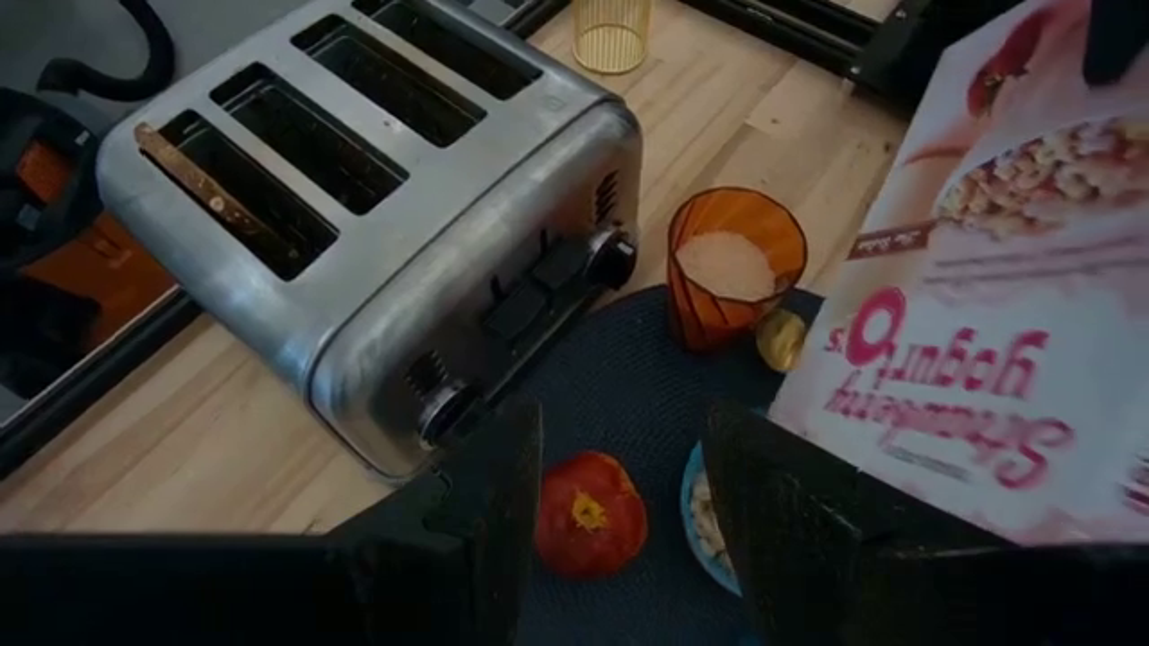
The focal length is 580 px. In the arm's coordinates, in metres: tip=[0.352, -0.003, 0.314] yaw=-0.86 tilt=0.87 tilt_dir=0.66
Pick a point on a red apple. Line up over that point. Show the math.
Red apple: pixel (589, 512)
Spot straight below the gripper: (573, 594)
Gap right in the image ~ 0.006 m
Gap up in the image ~ 0.037 m
Image right, in the arm's axes = (cos(yaw), sin(yaw)) = (cos(-0.86), sin(-0.86)) = (0.652, -0.758)
Image up, in the arm's axes = (-sin(yaw), cos(yaw)) = (0.758, 0.652)
Move = gap right * image right + gap up * image up = 0.006 * (0.652, -0.758) + 0.037 * (0.758, 0.652) = (0.032, 0.020) m
New position = tip + move = (0.352, -0.003) + (0.032, 0.020) = (0.384, 0.017) m
Length of the move = sqrt(0.032**2 + 0.020**2) = 0.038 m
Already lined up (within 0.02 m)? 0.038 >= 0.02, so no
